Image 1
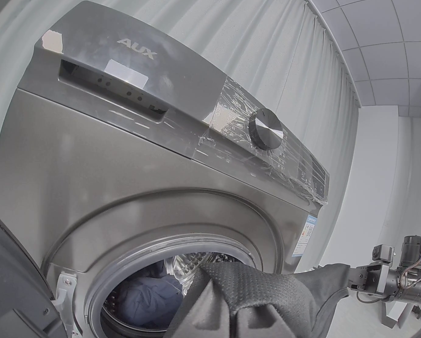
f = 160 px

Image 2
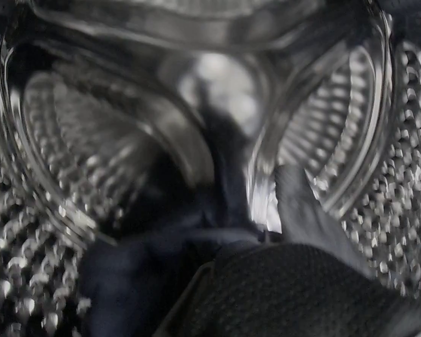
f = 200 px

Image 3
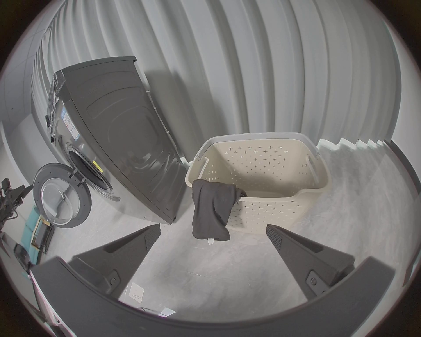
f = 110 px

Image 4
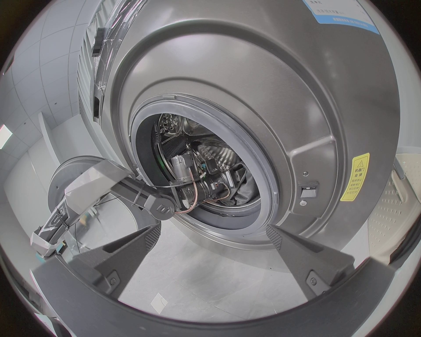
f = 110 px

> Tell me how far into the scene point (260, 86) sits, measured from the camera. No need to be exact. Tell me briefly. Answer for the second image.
Roughly 162 millimeters.
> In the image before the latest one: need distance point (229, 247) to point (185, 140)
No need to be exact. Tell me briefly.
About 730 millimeters, straight-line.
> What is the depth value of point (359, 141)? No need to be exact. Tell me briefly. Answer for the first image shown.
Roughly 1809 millimeters from the viewpoint.
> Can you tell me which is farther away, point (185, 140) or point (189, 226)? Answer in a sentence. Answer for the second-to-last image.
It would be point (185, 140).
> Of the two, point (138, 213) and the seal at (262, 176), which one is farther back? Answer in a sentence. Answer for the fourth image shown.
Point (138, 213) sits farther back.
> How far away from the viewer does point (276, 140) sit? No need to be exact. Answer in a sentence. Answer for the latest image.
The depth is 92 millimeters.
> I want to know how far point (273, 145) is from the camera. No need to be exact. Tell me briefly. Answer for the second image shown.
Somewhere near 190 millimeters.
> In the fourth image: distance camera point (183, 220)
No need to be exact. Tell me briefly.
Depth: 369 millimeters.
